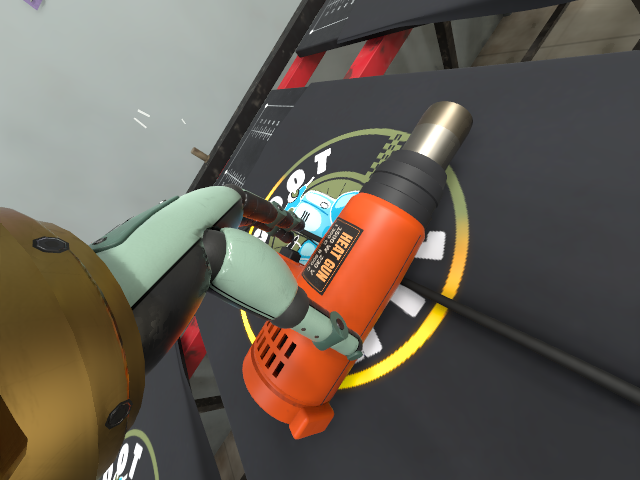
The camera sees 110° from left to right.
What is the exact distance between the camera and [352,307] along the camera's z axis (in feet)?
0.466

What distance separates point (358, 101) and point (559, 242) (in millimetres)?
272

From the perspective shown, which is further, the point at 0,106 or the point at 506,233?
the point at 0,106

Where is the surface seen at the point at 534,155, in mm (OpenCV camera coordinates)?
(154, -61, 161)

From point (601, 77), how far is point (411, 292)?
0.195 metres

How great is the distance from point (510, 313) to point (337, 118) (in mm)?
302

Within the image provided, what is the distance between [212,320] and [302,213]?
0.213 meters

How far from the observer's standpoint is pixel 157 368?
0.390m

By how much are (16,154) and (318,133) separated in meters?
0.600

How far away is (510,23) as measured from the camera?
1.099 m

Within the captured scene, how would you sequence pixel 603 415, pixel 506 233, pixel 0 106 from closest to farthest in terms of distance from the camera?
pixel 603 415, pixel 506 233, pixel 0 106

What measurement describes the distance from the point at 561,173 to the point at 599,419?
0.452 feet

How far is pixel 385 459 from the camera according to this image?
152 millimetres

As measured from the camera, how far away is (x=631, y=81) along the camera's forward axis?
0.468 ft

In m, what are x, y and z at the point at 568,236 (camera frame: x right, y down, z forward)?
(0.150, -0.002, 0.135)

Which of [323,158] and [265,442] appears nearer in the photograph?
[265,442]

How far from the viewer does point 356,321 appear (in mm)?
144

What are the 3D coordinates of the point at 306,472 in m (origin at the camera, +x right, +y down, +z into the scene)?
(-0.011, 0.187, 0.180)

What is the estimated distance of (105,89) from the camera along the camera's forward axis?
1.545 ft

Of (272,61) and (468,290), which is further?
(272,61)

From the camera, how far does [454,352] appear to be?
15.0 centimetres

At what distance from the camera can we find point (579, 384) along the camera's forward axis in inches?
4.42

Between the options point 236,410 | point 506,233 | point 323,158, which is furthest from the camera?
point 323,158
